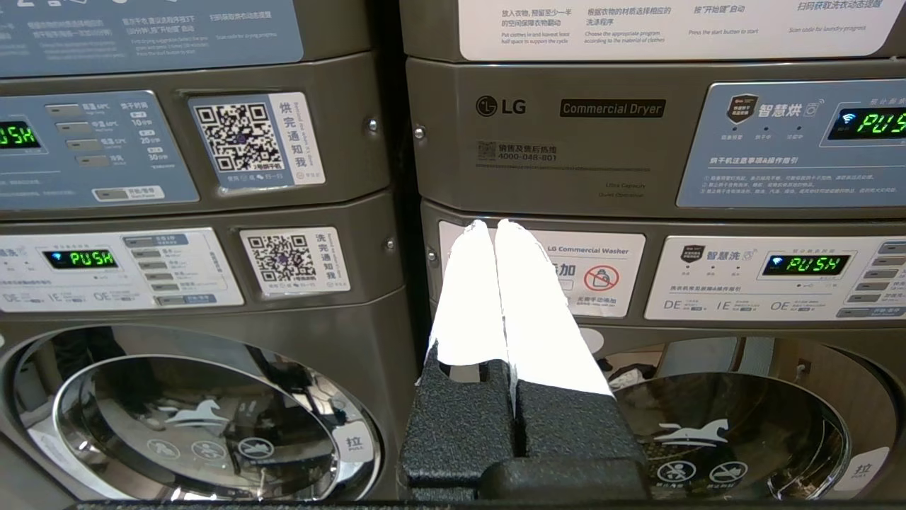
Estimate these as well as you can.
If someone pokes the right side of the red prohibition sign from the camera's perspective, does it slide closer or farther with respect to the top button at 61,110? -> closer
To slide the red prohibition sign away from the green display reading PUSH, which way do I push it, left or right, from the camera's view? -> right
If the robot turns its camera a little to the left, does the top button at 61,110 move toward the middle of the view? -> yes
